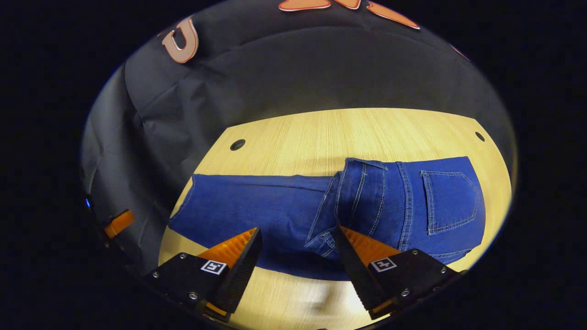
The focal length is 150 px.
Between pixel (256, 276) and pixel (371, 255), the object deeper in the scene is pixel (256, 276).
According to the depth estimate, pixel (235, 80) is thirty-four centimetres from the camera.
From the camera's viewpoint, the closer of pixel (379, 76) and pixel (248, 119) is pixel (379, 76).
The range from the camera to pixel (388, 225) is twelve centimetres.
